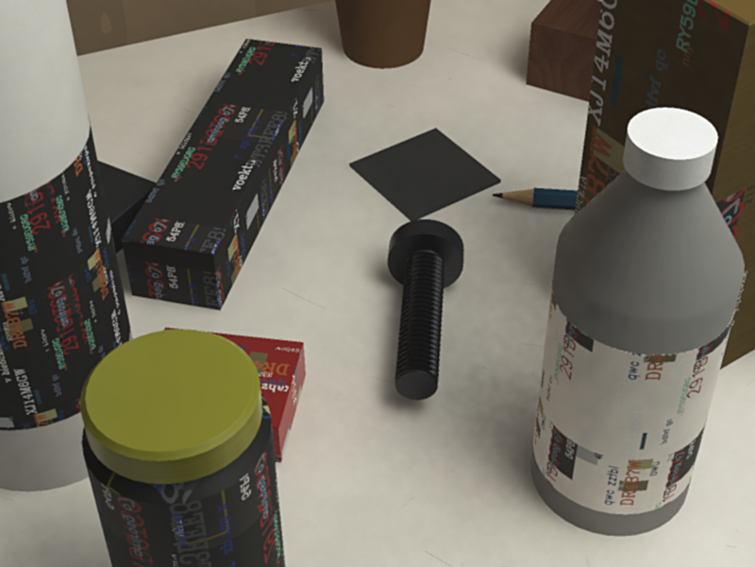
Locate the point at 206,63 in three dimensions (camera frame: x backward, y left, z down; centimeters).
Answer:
(-78.6, 10.9, -14.0)

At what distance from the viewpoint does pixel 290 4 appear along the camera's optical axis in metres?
1.081

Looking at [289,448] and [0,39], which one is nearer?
[0,39]

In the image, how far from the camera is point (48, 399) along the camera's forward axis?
499mm

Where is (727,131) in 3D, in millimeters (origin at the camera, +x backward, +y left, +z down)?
(-467, -133, -57)

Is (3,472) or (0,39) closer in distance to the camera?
(0,39)

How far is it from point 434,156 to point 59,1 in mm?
320

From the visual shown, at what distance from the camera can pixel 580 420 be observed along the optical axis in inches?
18.77

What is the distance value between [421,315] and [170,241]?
0.128 metres

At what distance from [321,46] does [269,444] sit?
44.8cm

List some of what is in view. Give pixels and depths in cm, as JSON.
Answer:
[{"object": "box", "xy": [225, 177], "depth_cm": 63.4}, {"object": "tile", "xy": [424, 174], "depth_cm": 69.5}]

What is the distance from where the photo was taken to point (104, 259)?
1.607 ft

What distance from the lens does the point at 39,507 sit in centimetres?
52.6

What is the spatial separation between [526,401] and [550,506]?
6.2cm

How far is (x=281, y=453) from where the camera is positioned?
1.773ft

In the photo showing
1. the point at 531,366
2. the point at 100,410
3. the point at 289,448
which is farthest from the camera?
the point at 531,366

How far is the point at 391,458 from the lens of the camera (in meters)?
0.545

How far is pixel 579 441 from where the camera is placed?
19.06 inches
